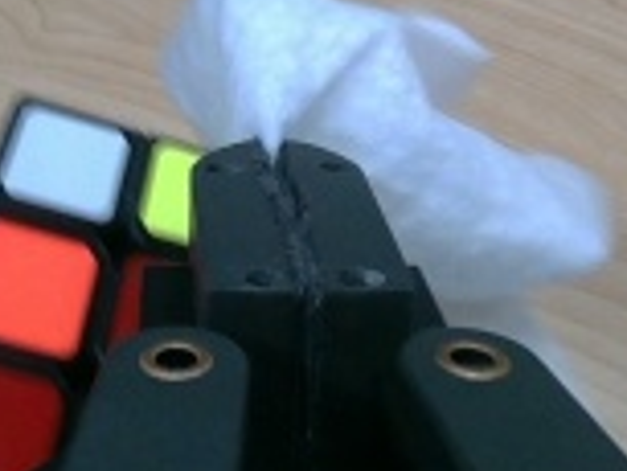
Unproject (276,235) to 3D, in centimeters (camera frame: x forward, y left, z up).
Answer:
(9.1, 0.4, 0.0)

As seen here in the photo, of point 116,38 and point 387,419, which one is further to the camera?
point 116,38

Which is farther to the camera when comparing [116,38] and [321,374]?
[116,38]

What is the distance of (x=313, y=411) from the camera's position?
80 mm

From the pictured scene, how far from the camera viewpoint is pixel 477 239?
0.150m

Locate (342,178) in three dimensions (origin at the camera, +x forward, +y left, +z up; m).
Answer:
(0.106, -0.003, 0.007)

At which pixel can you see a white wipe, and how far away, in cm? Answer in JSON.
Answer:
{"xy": [366, 112], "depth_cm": 14.2}

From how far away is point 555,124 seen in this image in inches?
10.47

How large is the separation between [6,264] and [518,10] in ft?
0.731

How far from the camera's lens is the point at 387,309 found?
7.9cm

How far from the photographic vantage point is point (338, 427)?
0.263ft

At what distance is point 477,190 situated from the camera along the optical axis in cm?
14.9

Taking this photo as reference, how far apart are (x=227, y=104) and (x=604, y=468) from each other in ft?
0.297

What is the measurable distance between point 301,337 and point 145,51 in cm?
28.5

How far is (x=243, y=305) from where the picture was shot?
7.9 centimetres

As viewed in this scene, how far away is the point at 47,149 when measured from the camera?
0.509ft

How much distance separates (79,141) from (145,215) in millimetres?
20
